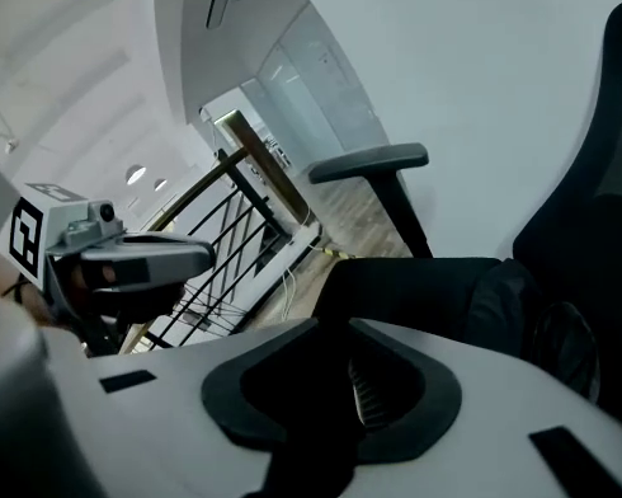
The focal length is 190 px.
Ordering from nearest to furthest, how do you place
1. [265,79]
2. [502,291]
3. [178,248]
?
[178,248] < [502,291] < [265,79]

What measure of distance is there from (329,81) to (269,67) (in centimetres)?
146.6

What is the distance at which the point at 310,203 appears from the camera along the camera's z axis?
8.272 ft

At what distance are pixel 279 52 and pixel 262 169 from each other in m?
2.772

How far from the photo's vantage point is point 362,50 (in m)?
0.304

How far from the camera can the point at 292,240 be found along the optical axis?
1.797 m

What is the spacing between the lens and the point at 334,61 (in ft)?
6.329

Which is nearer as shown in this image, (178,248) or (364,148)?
(178,248)

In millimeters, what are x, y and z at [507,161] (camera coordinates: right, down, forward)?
(442, -187, 276)

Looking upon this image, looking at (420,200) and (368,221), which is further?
(368,221)

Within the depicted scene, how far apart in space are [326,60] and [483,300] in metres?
3.258

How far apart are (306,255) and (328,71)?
2.694m

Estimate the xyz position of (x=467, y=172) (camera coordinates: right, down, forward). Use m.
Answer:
(0.405, -0.192, 0.376)

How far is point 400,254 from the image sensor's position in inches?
45.00

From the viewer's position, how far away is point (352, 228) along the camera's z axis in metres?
1.638

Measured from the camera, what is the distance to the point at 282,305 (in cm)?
146.6

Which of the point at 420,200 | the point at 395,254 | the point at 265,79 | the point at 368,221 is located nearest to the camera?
the point at 420,200

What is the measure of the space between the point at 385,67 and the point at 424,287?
53.2 centimetres

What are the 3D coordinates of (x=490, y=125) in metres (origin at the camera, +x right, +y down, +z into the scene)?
(0.376, -0.253, 0.250)

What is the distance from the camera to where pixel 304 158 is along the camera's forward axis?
13.800 feet

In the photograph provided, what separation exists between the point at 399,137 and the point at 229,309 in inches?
68.96

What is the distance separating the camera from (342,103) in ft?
8.085

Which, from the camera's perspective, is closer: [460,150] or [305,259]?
[460,150]
